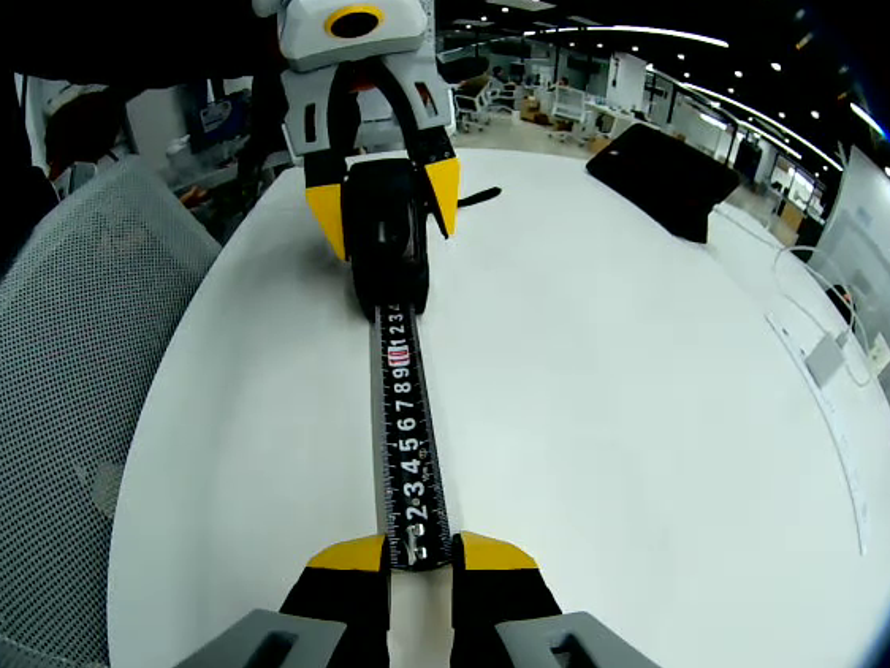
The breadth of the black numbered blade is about 2.3cm.
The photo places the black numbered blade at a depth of 12.6cm.
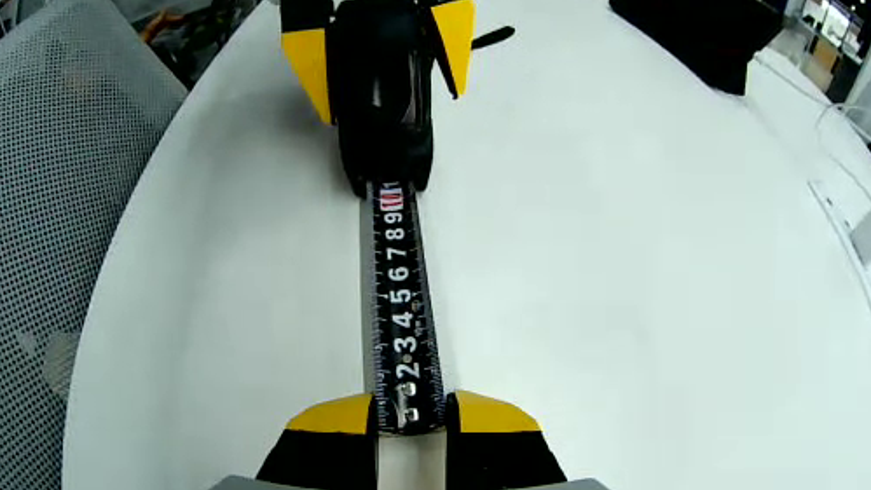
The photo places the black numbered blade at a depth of 11.5cm.
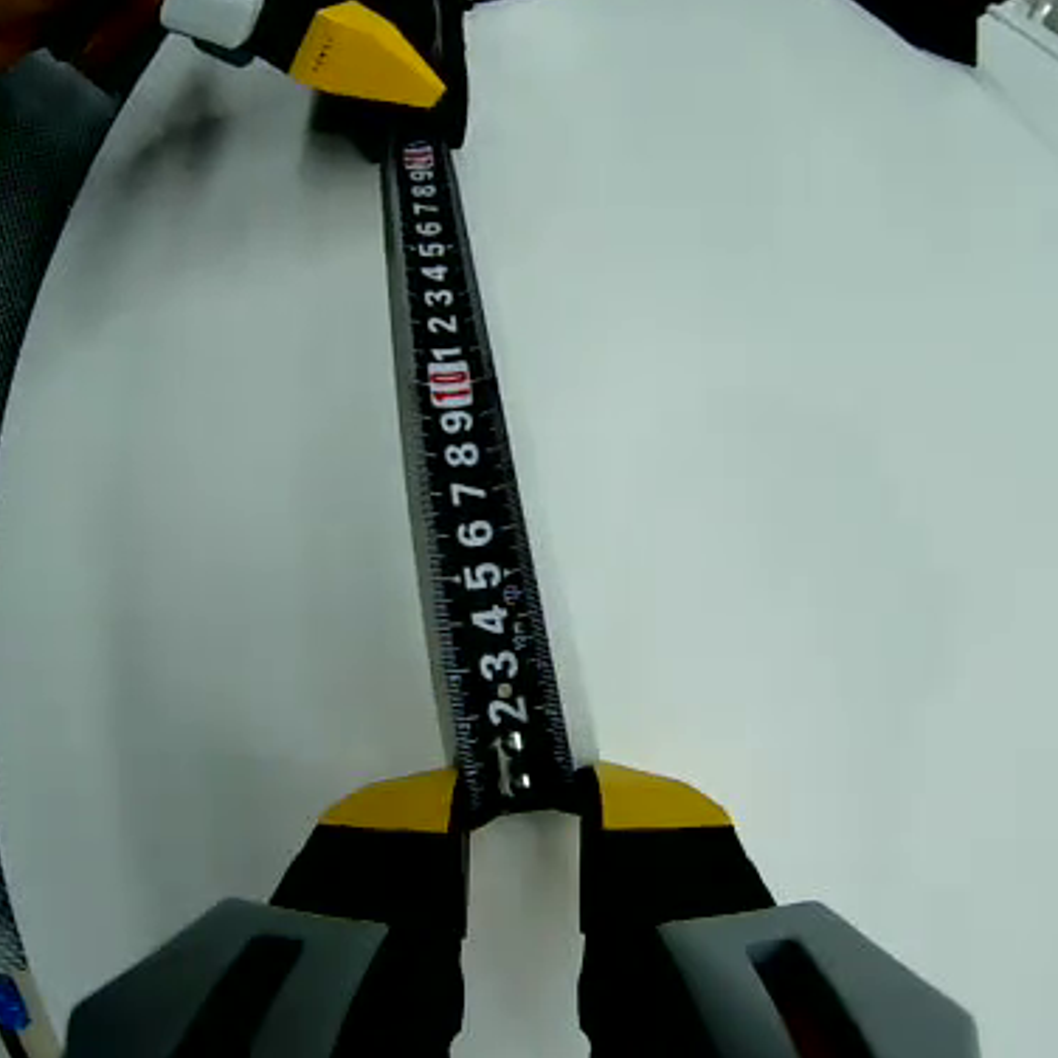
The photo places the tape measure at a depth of 12.0cm.
